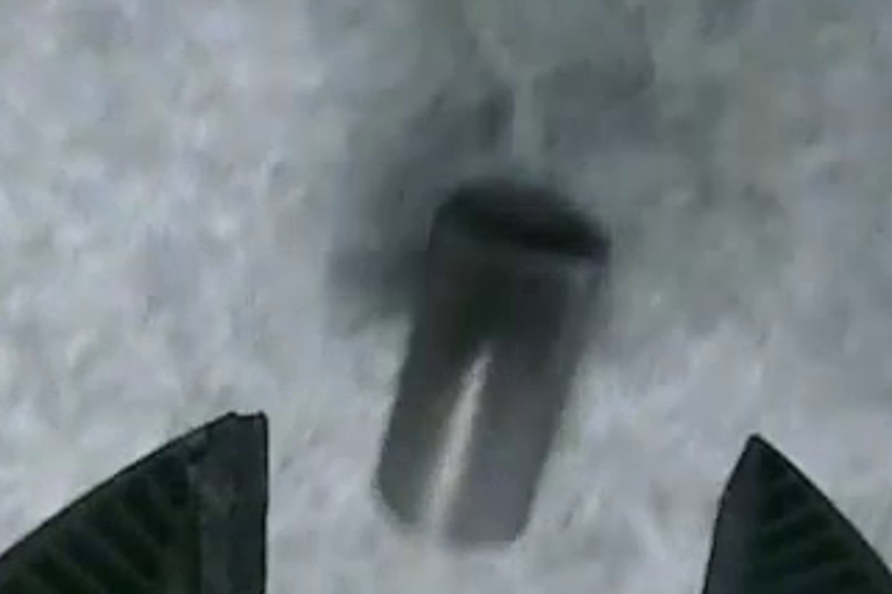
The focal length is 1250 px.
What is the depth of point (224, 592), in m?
0.12
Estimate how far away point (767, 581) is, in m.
0.11
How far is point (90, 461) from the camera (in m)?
0.15
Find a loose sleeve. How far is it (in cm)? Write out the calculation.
Location: (491, 361)
Opposite edges: (451, 541), (533, 185)
Size in pixels = sqrt((533 - 451)**2 + (541 - 185)**2) = 365 px
Actual size ~ 3.9 cm
Depth = focal length * actual size / size in pixels = 1250 * 3.9 / 365 = 13.4 cm
